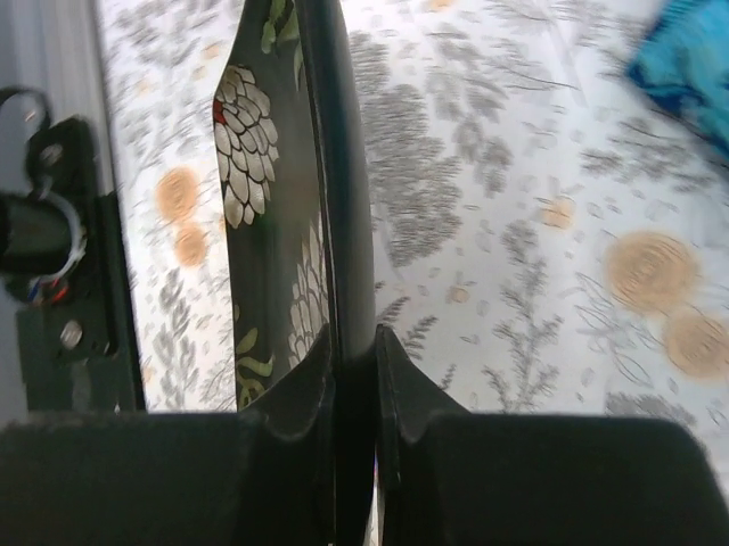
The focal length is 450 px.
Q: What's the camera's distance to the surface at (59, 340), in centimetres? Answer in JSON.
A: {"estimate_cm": 36.1}
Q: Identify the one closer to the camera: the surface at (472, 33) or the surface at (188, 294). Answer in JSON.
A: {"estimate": "surface at (472, 33)"}
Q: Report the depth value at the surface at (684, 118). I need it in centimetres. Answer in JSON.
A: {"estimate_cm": 21.2}
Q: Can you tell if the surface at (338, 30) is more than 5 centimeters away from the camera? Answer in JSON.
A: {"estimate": true}
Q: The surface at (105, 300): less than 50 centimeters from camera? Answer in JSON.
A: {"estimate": true}
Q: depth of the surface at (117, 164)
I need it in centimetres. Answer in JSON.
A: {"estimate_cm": 35.1}
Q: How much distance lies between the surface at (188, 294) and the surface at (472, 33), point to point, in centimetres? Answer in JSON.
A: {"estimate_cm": 25.0}
